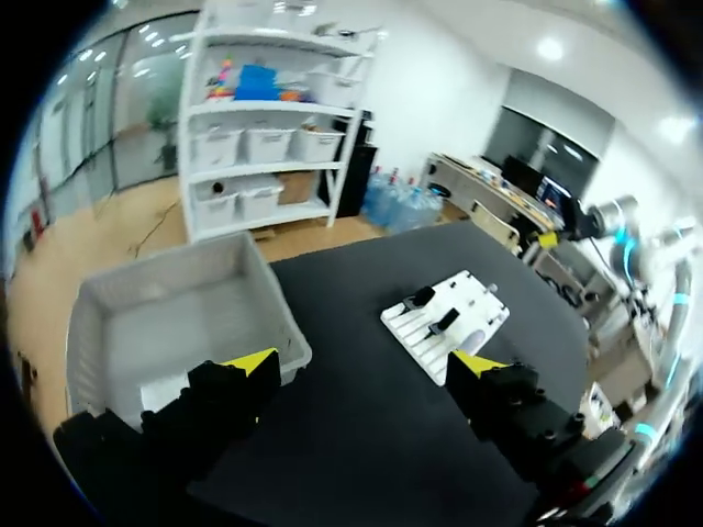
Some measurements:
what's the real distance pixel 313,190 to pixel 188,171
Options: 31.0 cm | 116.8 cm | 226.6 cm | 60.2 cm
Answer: 116.8 cm
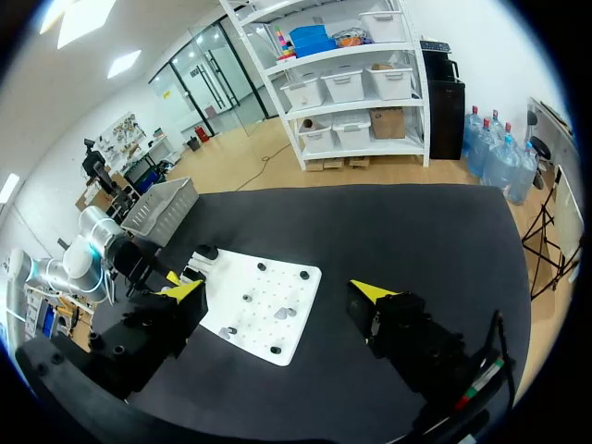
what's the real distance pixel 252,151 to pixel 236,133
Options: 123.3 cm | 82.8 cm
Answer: 123.3 cm
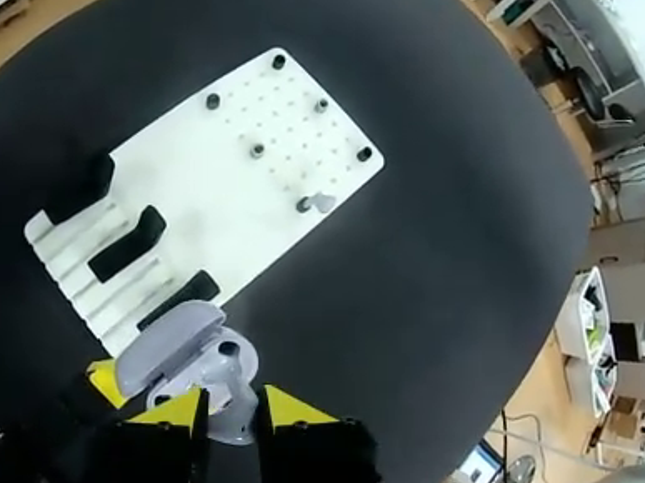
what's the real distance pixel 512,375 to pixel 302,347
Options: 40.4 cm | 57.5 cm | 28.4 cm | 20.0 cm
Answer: 28.4 cm
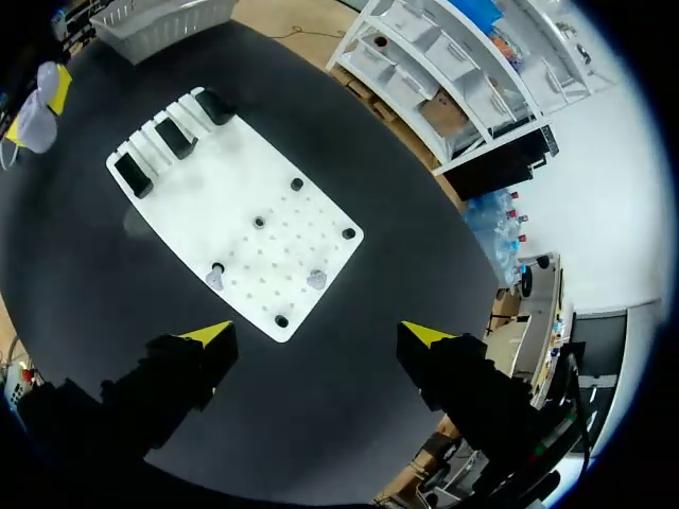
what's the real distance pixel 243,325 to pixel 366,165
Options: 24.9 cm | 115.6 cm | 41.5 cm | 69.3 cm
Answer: 24.9 cm
